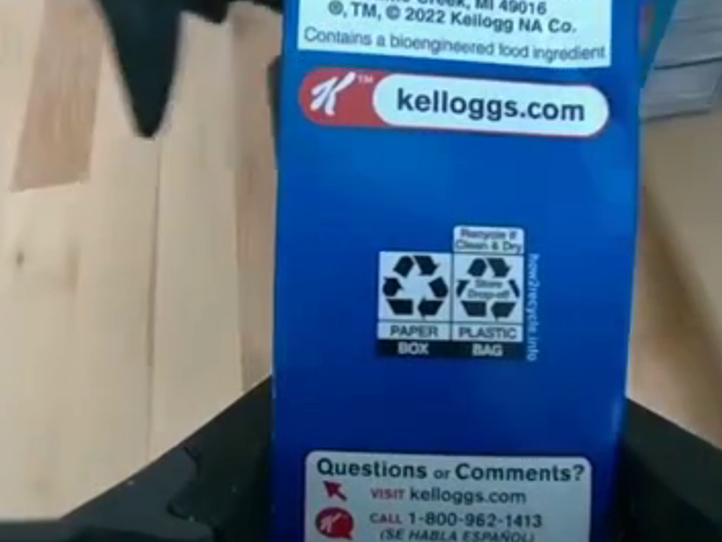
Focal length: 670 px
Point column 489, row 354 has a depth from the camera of seven centimetres.
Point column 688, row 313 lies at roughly thirty-two centimetres from the camera.
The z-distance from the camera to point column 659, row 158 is thirty centimetres.
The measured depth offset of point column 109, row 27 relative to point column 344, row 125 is thirteen centimetres.
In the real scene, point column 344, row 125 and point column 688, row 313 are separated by twenty-nine centimetres, point to point.
